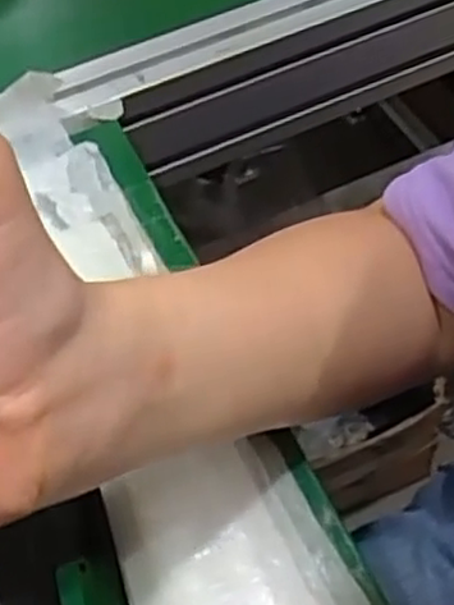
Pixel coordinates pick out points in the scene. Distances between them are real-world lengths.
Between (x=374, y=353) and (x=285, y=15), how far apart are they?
25.3 centimetres

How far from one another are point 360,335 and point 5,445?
16.1 cm

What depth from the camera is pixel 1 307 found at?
169mm

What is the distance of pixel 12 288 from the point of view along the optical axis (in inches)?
6.66

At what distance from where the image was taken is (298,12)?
0.495 metres

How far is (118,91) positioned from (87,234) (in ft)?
0.358

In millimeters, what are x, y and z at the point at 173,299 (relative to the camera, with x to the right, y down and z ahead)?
(-14, -1, 239)

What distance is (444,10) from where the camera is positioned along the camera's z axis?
1.709 feet

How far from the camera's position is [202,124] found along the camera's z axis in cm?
51.1

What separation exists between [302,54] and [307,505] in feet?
0.931

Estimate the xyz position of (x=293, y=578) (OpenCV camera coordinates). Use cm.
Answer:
(2.3, 9.4, 30.8)

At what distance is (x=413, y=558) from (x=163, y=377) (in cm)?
30.4

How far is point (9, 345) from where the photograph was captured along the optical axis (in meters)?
0.173

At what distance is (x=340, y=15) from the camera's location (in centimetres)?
49.3

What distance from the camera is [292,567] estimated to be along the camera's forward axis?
31.1 cm

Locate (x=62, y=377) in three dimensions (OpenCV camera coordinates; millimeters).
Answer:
(-35, 15, 186)

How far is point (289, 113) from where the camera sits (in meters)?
0.533

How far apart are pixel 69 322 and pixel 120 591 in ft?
0.496
